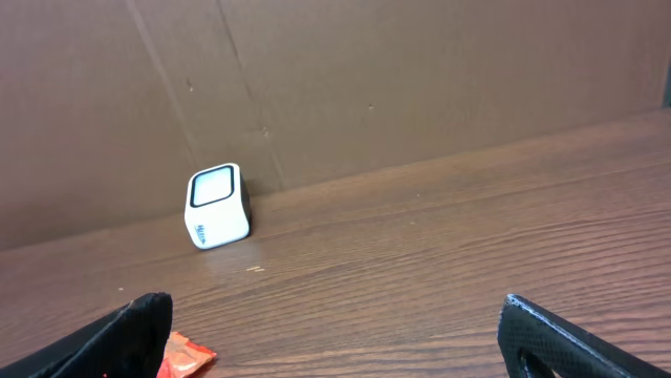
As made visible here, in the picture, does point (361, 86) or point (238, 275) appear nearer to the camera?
point (238, 275)

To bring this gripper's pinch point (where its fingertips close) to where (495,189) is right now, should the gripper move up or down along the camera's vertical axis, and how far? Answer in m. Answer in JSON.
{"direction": "up", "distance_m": 0.032}

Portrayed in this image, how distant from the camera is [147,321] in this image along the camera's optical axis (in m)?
0.085

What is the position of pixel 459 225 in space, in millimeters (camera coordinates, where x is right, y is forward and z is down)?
(159, 425, 47)

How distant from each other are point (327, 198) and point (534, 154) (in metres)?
0.339

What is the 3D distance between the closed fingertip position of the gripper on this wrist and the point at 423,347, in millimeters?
230

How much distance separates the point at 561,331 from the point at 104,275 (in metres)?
0.638

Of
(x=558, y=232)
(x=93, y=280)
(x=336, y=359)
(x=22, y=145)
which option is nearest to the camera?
(x=336, y=359)

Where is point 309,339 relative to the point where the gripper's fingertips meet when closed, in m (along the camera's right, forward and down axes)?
(-0.021, 0.229, 0.110)

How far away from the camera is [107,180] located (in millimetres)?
679

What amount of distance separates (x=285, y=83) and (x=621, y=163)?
508 mm

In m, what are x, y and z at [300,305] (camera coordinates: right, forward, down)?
(-0.035, 0.370, 0.128)

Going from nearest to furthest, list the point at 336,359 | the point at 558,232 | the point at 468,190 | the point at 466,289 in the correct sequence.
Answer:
the point at 336,359 < the point at 466,289 < the point at 558,232 < the point at 468,190

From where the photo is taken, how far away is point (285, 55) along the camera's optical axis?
561 millimetres

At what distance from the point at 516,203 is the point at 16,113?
2.839 ft

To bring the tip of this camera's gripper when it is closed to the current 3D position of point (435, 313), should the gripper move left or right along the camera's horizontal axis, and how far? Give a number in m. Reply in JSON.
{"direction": "right", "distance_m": 0.096}

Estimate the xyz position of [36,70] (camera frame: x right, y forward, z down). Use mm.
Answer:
(-522, 593, -205)

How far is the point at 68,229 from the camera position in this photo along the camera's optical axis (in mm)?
736

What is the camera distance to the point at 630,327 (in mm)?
257

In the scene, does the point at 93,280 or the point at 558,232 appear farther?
the point at 93,280

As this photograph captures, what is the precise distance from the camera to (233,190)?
53.7 centimetres

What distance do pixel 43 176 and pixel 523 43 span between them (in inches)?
36.50

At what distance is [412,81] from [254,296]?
1.363 ft

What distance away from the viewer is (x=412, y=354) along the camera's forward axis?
283 mm

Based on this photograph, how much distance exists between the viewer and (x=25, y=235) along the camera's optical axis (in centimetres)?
74.9

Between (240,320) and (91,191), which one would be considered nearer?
(240,320)

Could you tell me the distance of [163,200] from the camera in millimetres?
692
